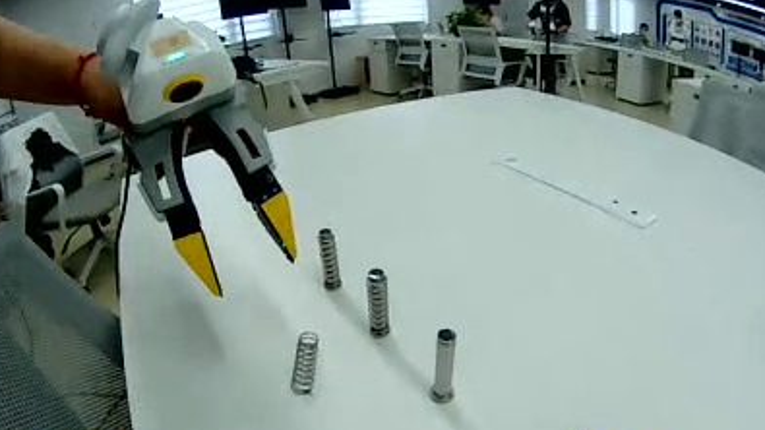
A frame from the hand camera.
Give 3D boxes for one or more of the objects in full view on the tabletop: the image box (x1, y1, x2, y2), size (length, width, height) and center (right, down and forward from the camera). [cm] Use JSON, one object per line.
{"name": "silver metal pin", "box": [430, 329, 457, 403], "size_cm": [1.3, 0.7, 5.7], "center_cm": [4.1, 9.9, 24.8]}

